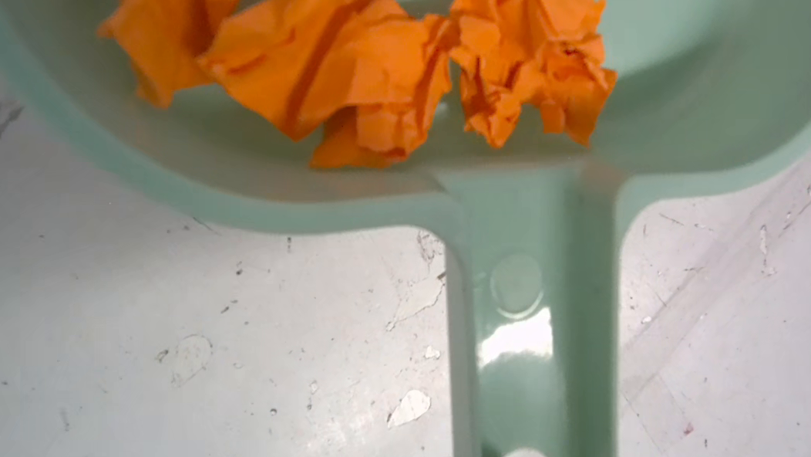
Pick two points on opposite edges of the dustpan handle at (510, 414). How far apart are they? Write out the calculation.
Actual size ≈ 2.7 cm
Edges: (452, 414), (615, 416)
Size in the image = √((615 - 452)² + (416 - 414)²) = 163 px
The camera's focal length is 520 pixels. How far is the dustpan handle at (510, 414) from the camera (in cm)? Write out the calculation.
Distance = focal length · actual size / size in the image = 520 · 2.7 / 163 = 8.6 cm
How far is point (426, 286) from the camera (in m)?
0.208
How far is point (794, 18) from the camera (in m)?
0.107
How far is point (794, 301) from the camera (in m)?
0.244
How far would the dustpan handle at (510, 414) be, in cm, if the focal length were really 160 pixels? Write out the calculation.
Distance = focal length · actual size / size in the image = 160 · 2.7 / 163 = 2.7 cm
